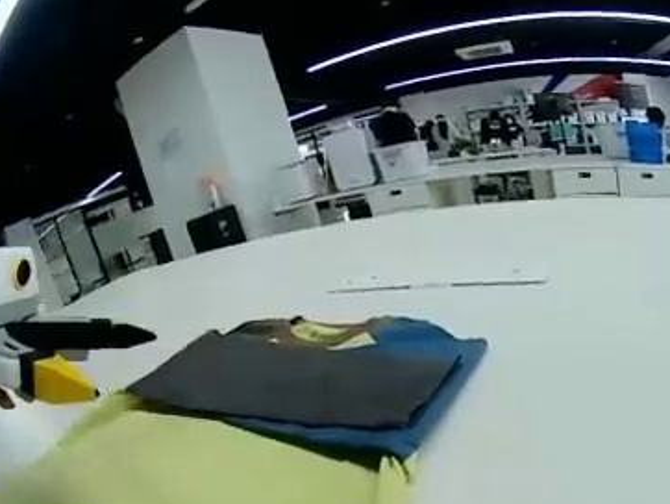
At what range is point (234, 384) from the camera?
0.321 meters

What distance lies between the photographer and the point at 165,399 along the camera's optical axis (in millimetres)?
319

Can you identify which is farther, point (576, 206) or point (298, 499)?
point (576, 206)

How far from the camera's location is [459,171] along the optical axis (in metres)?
2.495

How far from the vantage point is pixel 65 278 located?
5.023 metres

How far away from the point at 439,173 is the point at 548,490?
246.8 cm

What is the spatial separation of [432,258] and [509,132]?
18.179 ft

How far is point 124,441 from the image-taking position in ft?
0.902

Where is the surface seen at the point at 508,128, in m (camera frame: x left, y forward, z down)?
(-2.530, 5.223, -1.942)

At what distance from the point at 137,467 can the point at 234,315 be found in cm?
33.0

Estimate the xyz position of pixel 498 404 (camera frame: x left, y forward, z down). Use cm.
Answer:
(-11.0, 22.7, 9.4)

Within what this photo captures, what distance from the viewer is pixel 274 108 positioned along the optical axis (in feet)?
10.890

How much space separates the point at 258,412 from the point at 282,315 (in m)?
0.239

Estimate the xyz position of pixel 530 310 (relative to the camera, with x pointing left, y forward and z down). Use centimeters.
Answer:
(-19.3, 35.0, 4.7)

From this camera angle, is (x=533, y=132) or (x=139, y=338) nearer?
(x=139, y=338)

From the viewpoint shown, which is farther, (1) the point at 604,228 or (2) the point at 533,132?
(2) the point at 533,132

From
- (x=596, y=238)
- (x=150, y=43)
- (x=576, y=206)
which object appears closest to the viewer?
(x=596, y=238)

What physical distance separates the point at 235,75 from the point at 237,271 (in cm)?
264.8

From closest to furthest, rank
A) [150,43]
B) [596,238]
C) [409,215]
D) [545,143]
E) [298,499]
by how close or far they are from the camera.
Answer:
[298,499]
[596,238]
[409,215]
[150,43]
[545,143]

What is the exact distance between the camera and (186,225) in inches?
113.55

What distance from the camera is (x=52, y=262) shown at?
4.921 metres

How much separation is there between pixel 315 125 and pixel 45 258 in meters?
4.687

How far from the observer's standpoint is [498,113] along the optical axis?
5414 mm
